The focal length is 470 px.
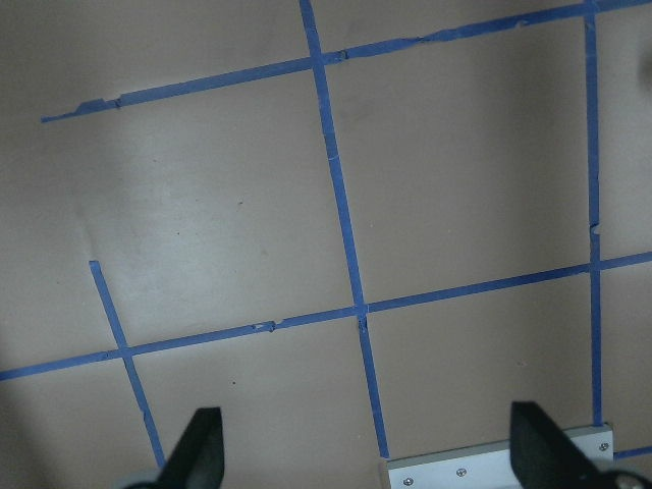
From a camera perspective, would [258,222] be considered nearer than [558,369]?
Yes

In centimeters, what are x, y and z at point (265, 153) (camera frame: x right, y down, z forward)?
(-5.7, -8.3, 43.3)

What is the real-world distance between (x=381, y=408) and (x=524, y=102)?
0.34m

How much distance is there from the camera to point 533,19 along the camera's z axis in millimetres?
404

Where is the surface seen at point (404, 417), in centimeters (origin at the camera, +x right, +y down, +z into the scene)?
(8.4, 18.9, 51.8)

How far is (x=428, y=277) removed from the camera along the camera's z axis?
0.47 m

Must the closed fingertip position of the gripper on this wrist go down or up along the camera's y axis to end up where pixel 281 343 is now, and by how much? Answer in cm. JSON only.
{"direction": "down", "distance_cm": 4.5}

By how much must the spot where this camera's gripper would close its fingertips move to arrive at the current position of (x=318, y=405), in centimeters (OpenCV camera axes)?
(-2.2, 11.7, 35.2)

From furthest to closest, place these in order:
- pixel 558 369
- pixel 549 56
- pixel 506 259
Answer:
pixel 558 369, pixel 506 259, pixel 549 56

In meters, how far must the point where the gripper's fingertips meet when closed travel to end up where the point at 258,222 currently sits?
0.31

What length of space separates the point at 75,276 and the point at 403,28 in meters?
0.38

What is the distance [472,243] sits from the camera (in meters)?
0.46

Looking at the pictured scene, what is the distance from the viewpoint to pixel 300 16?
1.314 ft

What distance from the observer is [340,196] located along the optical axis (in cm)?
44.5

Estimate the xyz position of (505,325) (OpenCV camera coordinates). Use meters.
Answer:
(0.183, 0.083, 0.488)

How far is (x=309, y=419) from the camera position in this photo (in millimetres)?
516

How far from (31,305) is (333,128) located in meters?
0.35

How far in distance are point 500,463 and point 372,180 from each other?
13.77 inches

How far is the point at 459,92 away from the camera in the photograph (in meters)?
0.42

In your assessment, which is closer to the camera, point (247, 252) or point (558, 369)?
point (247, 252)

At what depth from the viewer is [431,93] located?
420 millimetres

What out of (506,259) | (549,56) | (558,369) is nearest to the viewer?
(549,56)

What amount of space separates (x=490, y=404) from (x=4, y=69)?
572 millimetres

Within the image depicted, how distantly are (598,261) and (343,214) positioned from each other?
0.846 ft

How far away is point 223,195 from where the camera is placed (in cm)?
44.3

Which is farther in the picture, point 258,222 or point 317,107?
point 258,222

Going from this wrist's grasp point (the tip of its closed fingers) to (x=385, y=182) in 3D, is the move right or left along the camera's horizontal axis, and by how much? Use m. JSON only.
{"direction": "right", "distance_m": 0.042}
